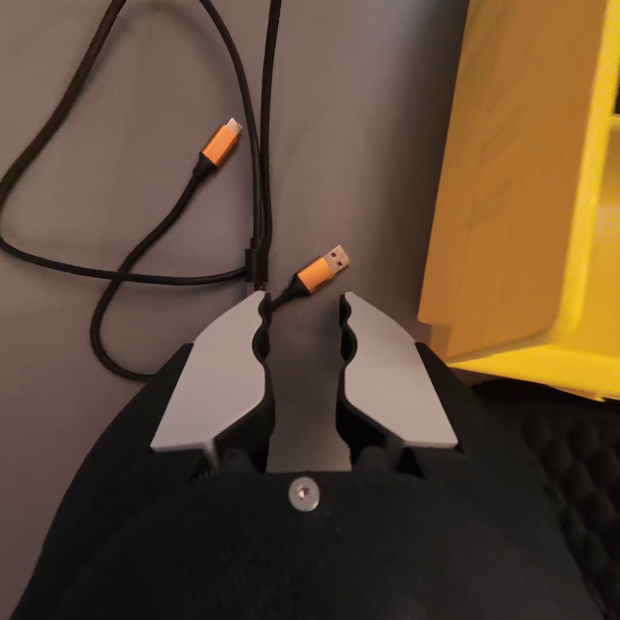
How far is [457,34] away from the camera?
15.8cm

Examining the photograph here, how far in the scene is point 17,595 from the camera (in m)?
0.149

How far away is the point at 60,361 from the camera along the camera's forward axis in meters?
0.153

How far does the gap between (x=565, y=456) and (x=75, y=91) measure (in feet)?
1.086

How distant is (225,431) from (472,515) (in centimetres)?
5.3

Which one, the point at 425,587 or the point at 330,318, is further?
the point at 330,318

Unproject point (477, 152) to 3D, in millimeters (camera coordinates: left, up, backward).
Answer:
(-66, 62, -105)

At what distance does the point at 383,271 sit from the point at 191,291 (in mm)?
113

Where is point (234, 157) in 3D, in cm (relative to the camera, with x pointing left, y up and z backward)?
(4.5, 9.1, -15.6)

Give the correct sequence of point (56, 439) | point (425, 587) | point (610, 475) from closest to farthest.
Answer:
point (425, 587)
point (610, 475)
point (56, 439)

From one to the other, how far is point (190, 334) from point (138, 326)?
3.1 centimetres

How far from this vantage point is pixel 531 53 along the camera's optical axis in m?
0.078

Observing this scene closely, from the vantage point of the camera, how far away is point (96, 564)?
0.042 m

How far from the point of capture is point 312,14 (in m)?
0.158

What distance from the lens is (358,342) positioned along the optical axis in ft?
0.309

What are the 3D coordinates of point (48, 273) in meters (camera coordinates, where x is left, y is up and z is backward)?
(0.153, 0.022, -0.154)

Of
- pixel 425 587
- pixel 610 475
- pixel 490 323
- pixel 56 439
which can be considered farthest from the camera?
pixel 56 439

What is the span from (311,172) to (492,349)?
13.4cm

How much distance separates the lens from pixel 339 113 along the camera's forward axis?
0.157 meters

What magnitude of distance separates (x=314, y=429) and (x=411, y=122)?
18.9cm

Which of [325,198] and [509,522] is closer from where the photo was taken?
[509,522]

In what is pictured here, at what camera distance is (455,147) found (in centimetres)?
13.5

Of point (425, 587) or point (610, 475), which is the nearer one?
point (425, 587)
